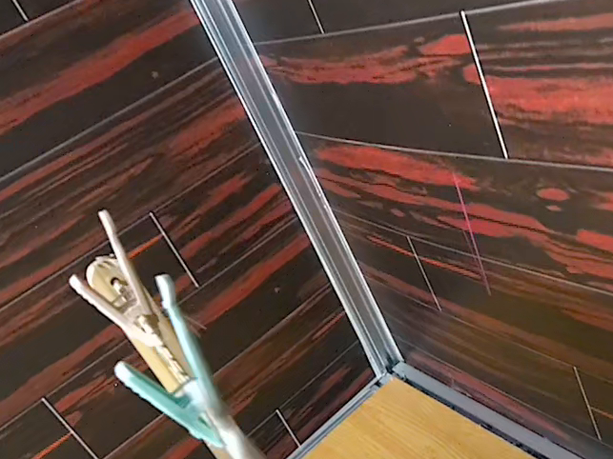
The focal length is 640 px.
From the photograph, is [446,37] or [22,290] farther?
[22,290]

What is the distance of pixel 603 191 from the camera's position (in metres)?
0.46

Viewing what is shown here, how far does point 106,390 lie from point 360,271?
39.5 cm

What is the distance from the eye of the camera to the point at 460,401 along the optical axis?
0.92 metres

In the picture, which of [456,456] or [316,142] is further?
[316,142]

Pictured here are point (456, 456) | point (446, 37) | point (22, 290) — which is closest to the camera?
point (446, 37)

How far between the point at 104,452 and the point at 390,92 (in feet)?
2.00

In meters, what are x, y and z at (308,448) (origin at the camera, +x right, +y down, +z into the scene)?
(0.007, 0.338, 1.035)

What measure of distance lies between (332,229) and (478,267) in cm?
34.9

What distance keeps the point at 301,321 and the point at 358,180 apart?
0.29 metres

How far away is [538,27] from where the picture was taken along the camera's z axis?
0.44 m

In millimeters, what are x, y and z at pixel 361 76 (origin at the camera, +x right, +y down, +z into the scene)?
(63, -140, 681)

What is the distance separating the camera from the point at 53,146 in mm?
854

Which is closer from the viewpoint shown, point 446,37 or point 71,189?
point 446,37

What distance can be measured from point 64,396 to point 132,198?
256 millimetres

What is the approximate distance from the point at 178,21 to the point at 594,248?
613mm

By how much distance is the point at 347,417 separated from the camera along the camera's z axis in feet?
3.45

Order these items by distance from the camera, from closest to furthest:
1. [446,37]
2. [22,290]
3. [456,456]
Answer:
1. [446,37]
2. [456,456]
3. [22,290]

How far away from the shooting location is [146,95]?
894 mm

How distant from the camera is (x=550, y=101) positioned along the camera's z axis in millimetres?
460

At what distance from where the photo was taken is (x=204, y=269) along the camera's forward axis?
95.0cm

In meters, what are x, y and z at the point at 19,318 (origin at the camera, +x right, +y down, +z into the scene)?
(-0.338, 0.109, 0.855)

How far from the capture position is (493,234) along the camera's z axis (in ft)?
2.01
